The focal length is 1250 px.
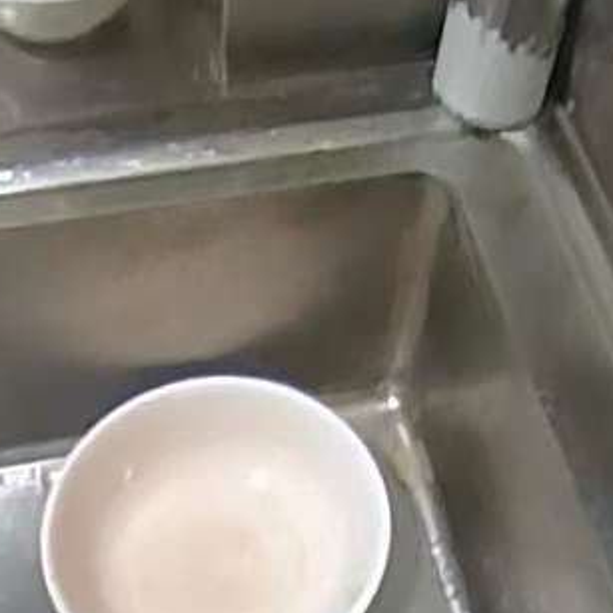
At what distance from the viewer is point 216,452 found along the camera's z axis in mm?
780

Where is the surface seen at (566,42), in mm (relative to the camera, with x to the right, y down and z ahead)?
(140, -142, 663)

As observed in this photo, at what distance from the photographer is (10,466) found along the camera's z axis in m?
0.812

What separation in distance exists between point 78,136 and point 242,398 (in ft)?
0.634

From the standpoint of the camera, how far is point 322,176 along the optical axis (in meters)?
0.683

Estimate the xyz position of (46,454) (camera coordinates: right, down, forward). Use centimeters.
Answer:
(-16.4, 9.4, 81.2)

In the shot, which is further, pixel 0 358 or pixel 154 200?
pixel 0 358

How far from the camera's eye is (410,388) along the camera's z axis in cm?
82.1

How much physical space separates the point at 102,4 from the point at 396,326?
0.262m

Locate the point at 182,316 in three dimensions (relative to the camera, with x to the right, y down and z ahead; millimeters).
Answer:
(-73, 6, 753)

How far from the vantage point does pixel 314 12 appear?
0.720 m

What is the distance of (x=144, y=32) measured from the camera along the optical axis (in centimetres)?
72.8

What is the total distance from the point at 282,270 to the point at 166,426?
126 mm

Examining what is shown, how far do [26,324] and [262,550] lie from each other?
19.4 cm

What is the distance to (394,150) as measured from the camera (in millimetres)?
691

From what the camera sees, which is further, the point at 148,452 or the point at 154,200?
the point at 148,452

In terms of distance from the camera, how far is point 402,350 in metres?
0.806

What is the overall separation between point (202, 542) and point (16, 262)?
0.206 metres

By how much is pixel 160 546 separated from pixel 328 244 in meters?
0.210

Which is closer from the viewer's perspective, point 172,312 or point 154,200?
point 154,200

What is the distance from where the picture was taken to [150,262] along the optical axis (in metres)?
0.705
